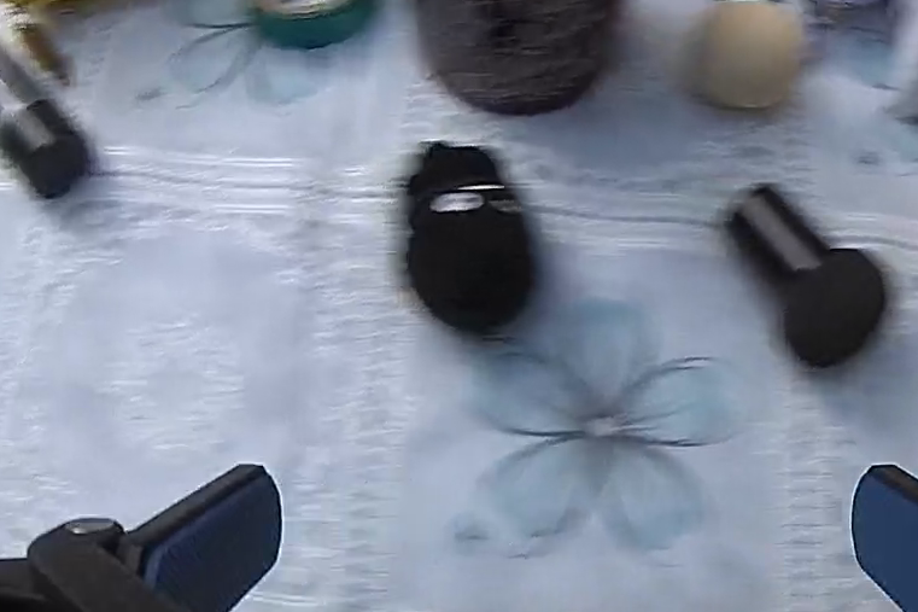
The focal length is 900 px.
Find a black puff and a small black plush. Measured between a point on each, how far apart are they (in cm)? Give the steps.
Black puff: at (810, 274), depth ≈ 25.2 cm
Small black plush: at (466, 254), depth ≈ 24.0 cm
Gap in the image plane ≈ 9.6 cm
Depth gap = 25.2 - 24.0 = 1.2 cm
Straight-line distance = √(gap in the image plane² + depth gap²) = √(9.6² + 1.2²) = 9.7 cm
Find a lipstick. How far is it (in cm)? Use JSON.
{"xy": [17, 115], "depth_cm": 25.3}
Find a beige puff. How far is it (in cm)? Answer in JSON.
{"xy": [743, 51], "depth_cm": 28.1}
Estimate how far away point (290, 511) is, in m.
0.242
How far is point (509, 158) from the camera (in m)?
0.291
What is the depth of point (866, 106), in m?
0.313
